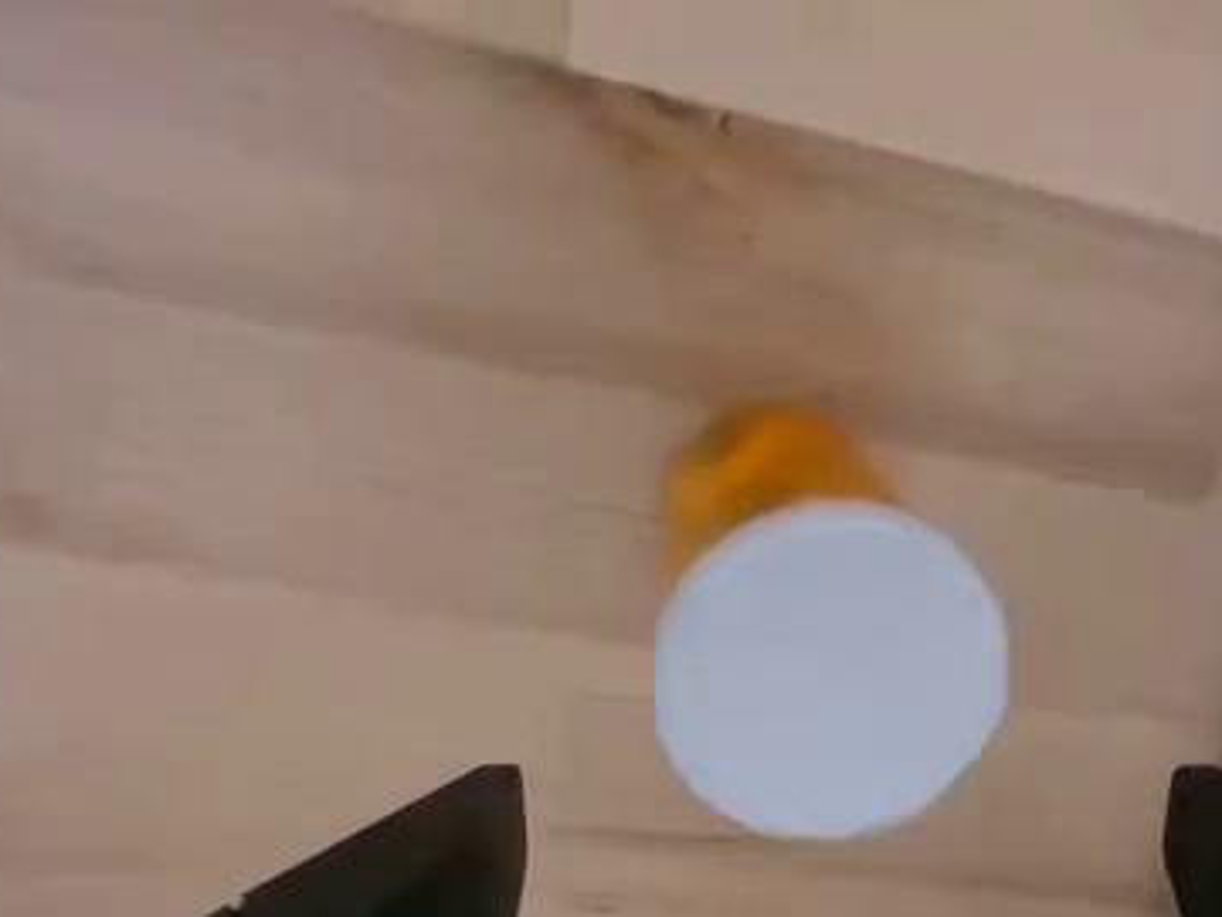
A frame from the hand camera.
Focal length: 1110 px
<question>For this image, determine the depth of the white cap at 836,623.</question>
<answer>about 0.132 metres</answer>
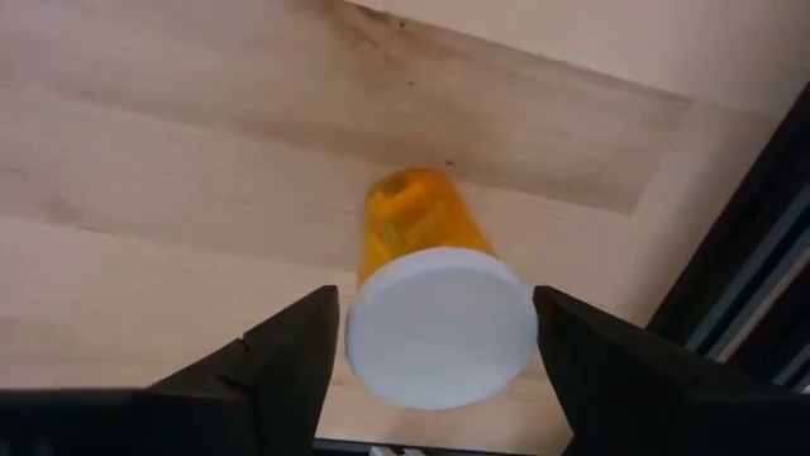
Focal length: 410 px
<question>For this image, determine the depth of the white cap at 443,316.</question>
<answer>about 0.088 metres</answer>
